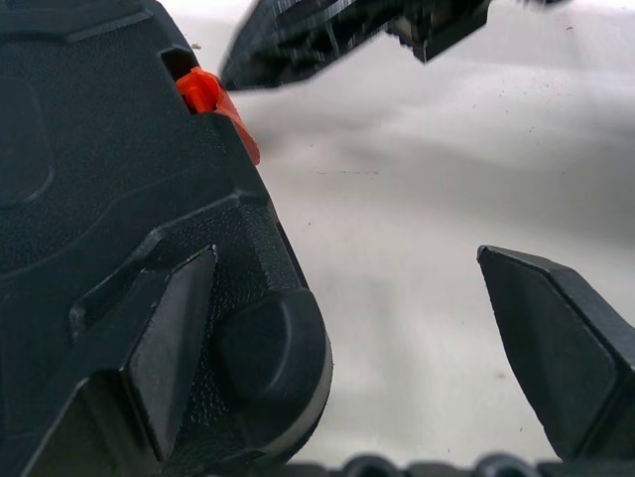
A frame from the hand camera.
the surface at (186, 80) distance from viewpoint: 5.2 in
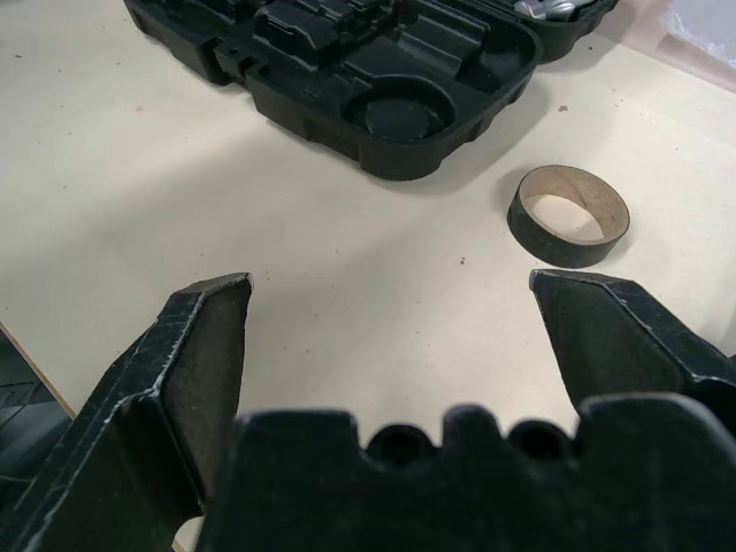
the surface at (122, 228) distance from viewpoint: 8.0 in
